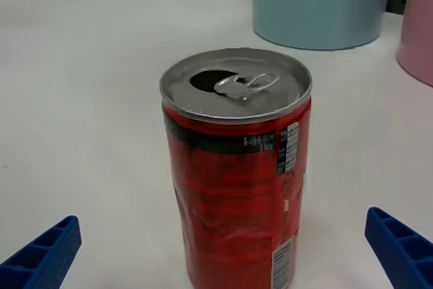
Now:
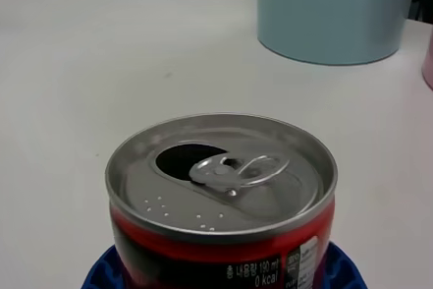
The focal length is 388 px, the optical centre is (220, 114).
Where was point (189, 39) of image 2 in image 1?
[192, 31]
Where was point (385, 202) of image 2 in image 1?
[353, 151]
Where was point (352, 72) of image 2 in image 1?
[335, 56]
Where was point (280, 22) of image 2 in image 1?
[272, 13]
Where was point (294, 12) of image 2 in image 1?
[283, 4]
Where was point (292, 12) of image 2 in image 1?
[282, 4]
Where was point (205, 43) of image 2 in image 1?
[207, 34]
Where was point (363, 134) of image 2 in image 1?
[340, 103]
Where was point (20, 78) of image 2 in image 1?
[44, 62]
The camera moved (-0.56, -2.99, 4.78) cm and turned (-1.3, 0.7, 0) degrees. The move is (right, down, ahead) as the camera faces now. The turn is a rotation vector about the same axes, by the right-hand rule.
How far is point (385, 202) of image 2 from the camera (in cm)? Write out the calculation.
In image 1: (353, 151)
Lens distortion: small
With the camera's turn undone = (353, 151) rotated by (1.3, -0.7, 0) degrees = (347, 142)
Parallax in y = 142 - 202 = -60 px
Pixels from centre = 142 - 114 = 28 px
Depth = (focal length * move down - pixels from centre * move ahead) / parallax = (388 * (-2.99) - 28 * 4.78) / (-60) = (-1160.12 - 133.84) / (-60) = -1293.96 / (-60) = 21.6 cm
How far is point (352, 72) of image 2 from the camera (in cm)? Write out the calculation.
In image 1: (335, 56)
Lens distortion: small
With the camera's turn undone = (335, 56) rotated by (1.3, -0.7, 0) degrees = (330, 47)
Parallax in y = 47 - 72 = -25 px
Pixels from centre = 47 - 114 = -67 px
Depth = (focal length * move down - pixels from centre * move ahead) / parallax = (388 * (-2.99) - (-67) * 4.78) / (-25) = (-1160.12 - (-320.26)) / (-25) = -839.86 / (-25) = 33.6 cm
